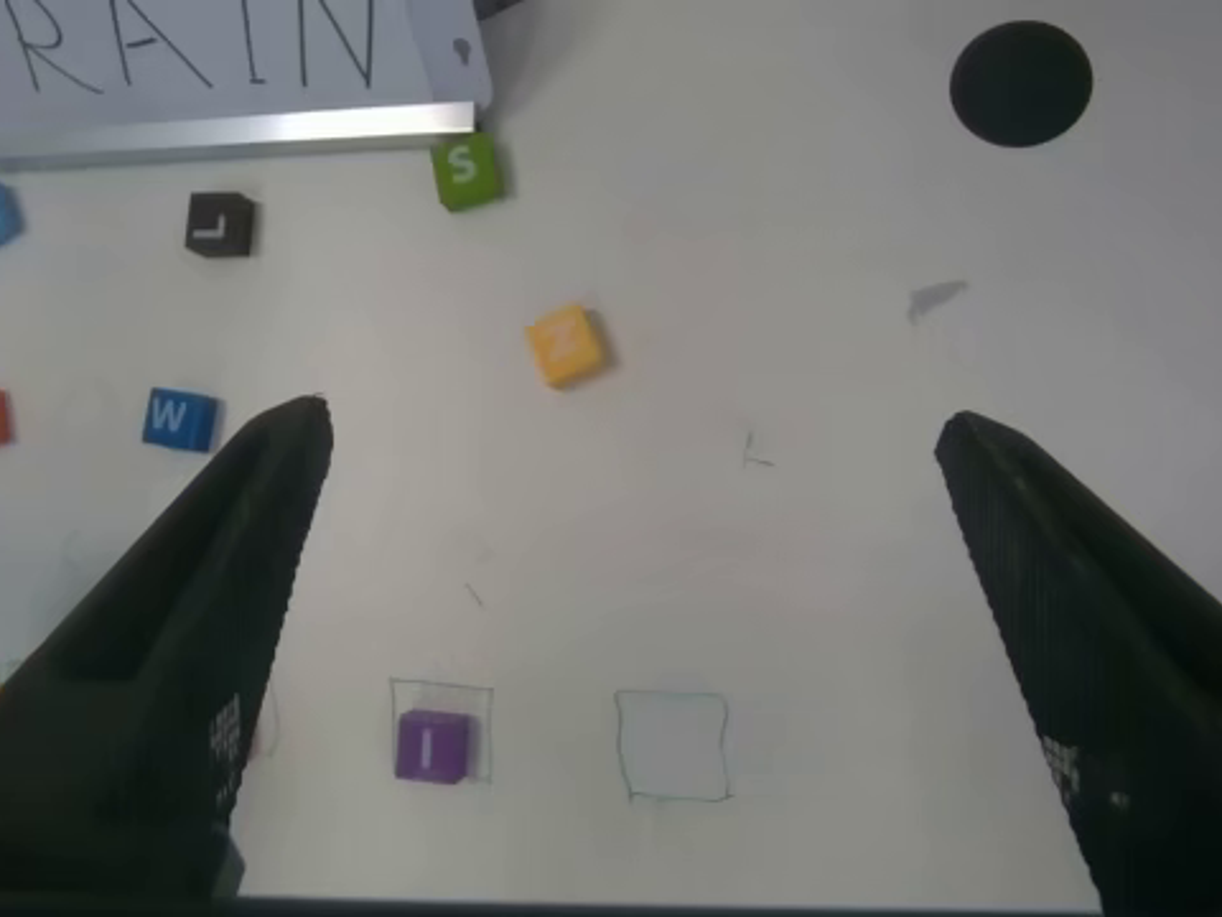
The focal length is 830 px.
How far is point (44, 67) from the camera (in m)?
0.42
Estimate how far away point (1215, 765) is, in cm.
7.2
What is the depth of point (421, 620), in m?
0.40
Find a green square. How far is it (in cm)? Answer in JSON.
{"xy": [464, 156], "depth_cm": 39.9}
